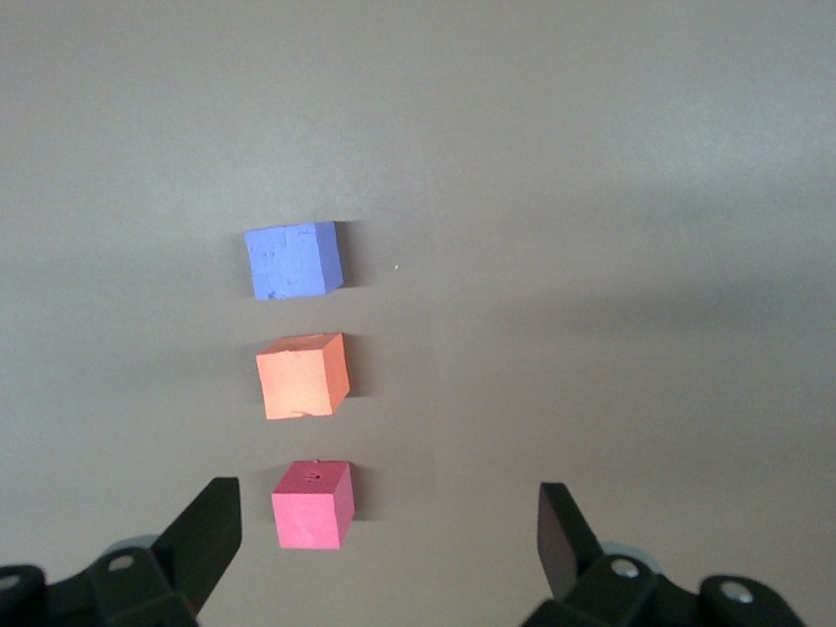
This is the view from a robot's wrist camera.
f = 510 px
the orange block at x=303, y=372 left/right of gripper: left
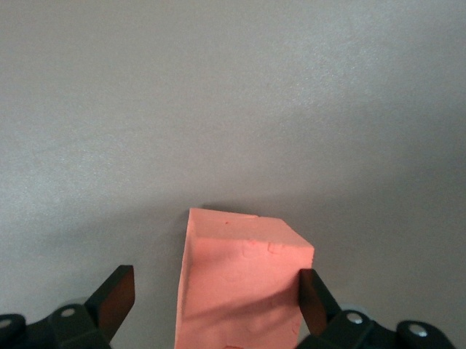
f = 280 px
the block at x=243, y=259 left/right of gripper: right
